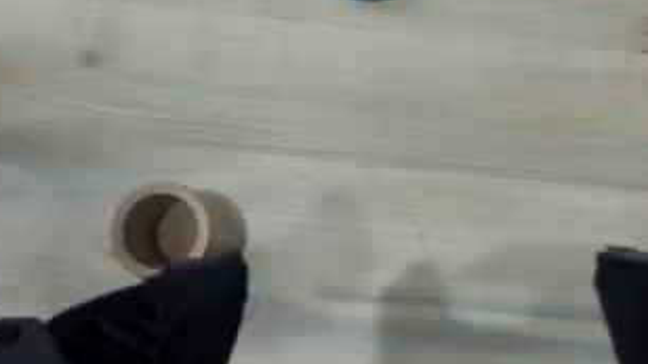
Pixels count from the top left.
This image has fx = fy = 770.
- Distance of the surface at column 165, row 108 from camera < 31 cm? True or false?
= False
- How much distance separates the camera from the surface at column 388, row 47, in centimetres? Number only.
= 51.4
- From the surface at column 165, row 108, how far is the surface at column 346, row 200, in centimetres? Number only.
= 13.5
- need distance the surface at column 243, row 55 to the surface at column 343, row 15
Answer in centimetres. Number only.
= 7.2
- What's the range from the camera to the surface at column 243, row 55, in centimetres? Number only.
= 52.5
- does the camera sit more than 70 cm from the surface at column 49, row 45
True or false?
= False
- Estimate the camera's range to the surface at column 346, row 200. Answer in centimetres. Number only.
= 50.5
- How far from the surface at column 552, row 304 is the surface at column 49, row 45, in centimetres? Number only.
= 37.4
